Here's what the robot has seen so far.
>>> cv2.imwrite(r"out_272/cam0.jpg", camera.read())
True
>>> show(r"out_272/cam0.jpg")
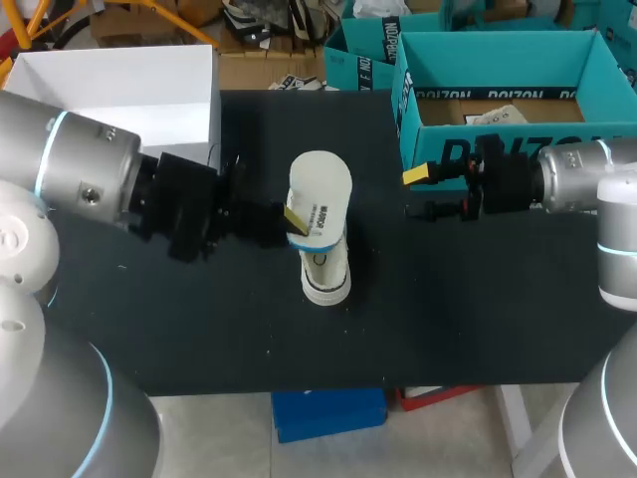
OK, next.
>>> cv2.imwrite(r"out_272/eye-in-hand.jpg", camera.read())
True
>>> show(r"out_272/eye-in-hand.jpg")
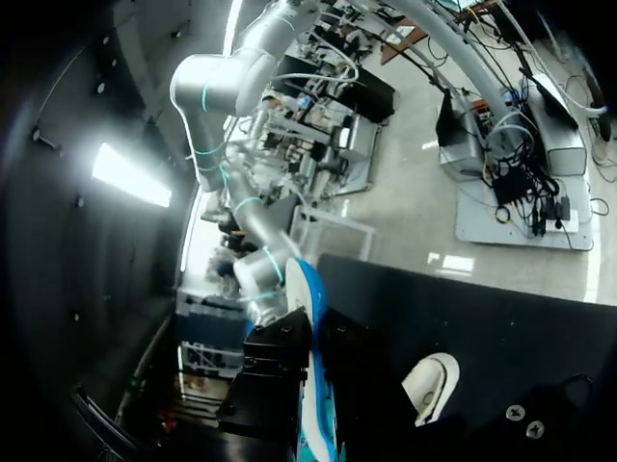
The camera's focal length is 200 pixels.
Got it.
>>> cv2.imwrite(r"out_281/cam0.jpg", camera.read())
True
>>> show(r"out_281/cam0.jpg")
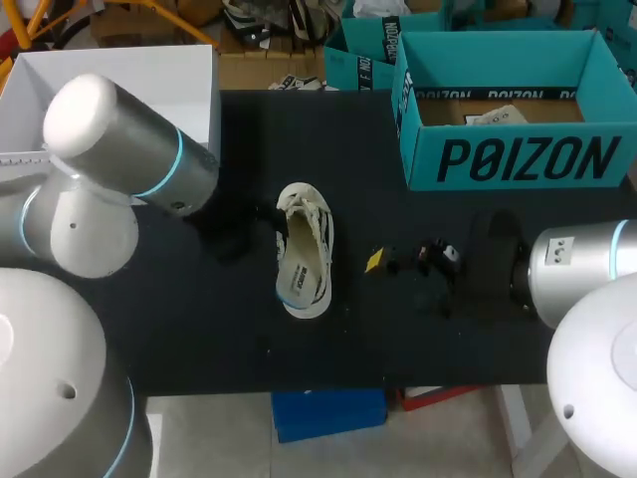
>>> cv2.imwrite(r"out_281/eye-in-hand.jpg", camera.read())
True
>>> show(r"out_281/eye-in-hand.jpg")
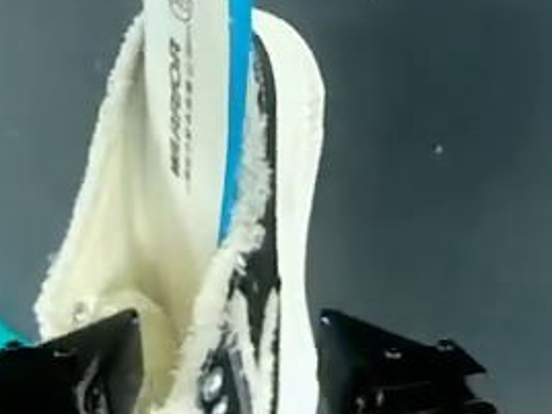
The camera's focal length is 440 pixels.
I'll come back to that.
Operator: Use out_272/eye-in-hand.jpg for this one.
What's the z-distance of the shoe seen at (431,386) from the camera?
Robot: 8.1 inches
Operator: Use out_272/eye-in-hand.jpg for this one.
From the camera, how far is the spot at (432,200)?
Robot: 44.9 inches
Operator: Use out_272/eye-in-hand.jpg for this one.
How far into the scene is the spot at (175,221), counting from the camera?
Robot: 161.4 inches
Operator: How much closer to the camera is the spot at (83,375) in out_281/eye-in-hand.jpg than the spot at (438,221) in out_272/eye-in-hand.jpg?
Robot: 39.2 inches
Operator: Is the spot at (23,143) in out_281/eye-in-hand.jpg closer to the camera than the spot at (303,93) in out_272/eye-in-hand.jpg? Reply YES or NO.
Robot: YES
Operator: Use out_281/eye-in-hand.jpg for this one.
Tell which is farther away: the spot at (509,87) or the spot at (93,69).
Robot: the spot at (93,69)
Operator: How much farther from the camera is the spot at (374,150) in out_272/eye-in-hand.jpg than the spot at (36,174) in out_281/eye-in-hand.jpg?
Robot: 61.9 inches
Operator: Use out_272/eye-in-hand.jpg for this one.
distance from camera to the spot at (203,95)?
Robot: 10.1 inches
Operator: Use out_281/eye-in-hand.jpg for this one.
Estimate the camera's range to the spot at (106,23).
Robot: 8.3 inches
